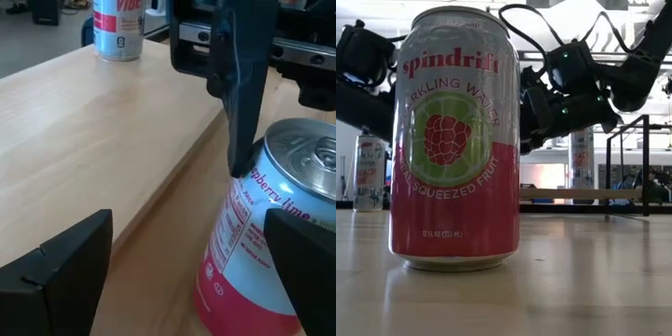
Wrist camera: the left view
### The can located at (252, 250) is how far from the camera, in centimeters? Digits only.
12

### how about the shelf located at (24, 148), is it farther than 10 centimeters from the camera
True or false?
true

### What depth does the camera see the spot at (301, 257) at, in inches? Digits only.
3

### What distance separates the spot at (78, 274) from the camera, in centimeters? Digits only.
7

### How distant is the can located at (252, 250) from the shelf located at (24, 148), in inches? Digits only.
7

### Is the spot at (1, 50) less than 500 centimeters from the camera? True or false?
true

